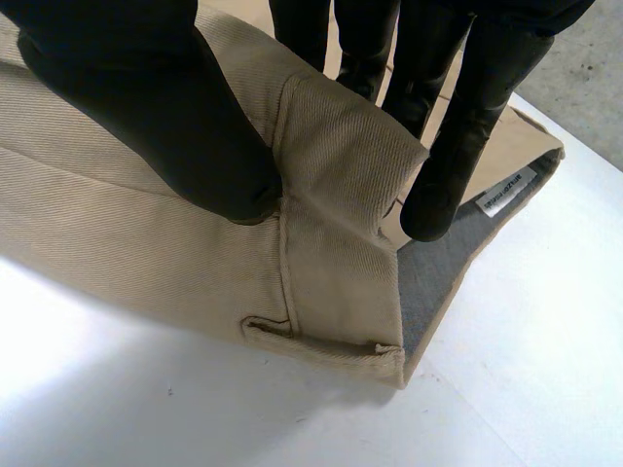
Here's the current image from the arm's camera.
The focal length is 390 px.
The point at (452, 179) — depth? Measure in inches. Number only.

4.6

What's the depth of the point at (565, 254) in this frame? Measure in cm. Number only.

30.0

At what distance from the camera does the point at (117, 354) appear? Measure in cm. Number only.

13.0

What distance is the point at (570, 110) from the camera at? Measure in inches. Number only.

21.8

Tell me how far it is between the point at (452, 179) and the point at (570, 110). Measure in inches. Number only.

22.6

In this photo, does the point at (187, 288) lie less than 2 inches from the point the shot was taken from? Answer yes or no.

no

